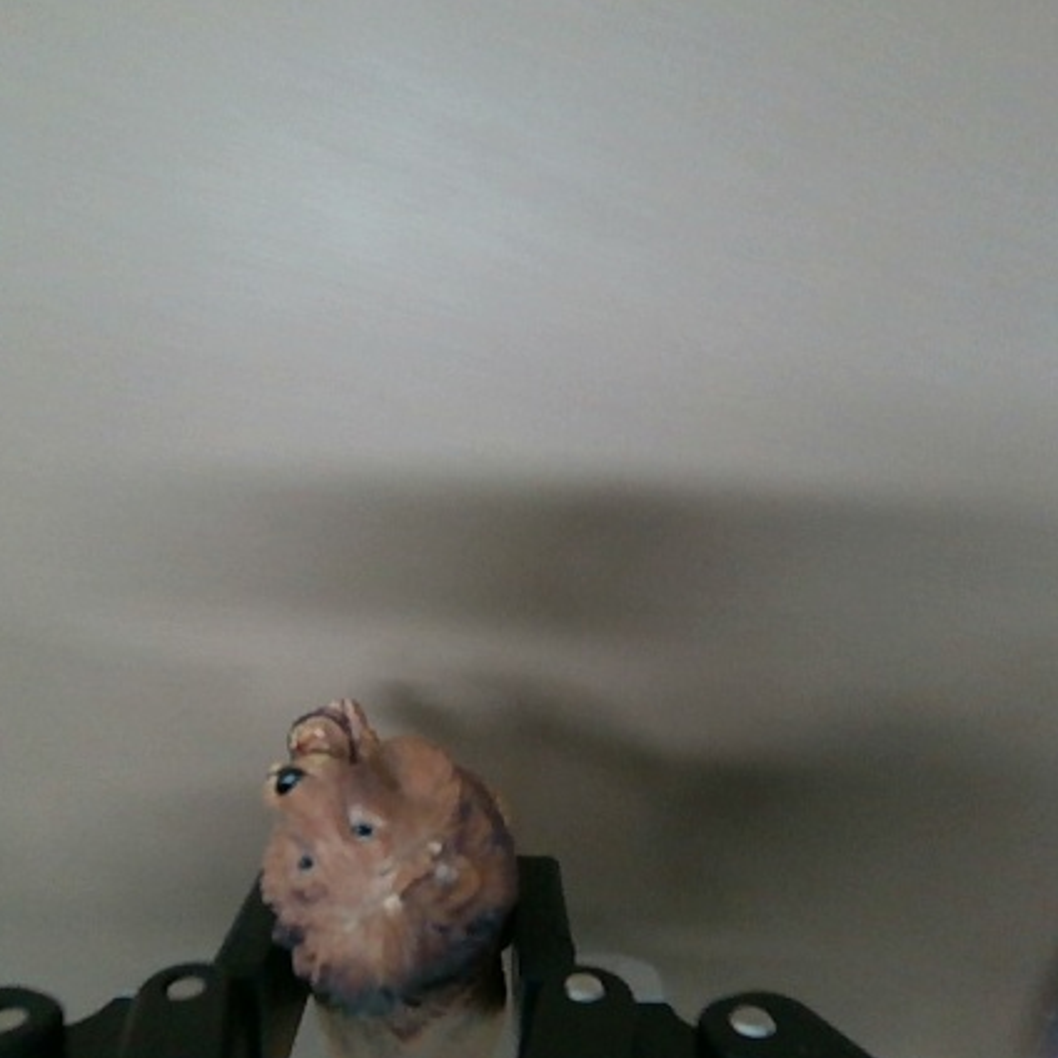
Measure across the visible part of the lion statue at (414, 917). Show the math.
True span ≈ 3.1 cm
Endpoints: (273, 917), (510, 917)
Span in the image = 510 - 273 = 237 px
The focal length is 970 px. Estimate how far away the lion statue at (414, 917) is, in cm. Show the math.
Depth = focal length × true span / span in the image = 970 × 3.1 / 237 = 12.7 cm
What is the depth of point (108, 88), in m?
0.193
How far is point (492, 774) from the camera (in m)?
0.220
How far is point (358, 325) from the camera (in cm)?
20.1
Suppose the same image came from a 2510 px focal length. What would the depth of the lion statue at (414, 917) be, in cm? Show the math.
Depth = focal length × true span / span in the image = 2510 × 3.1 / 237 = 32.8 cm
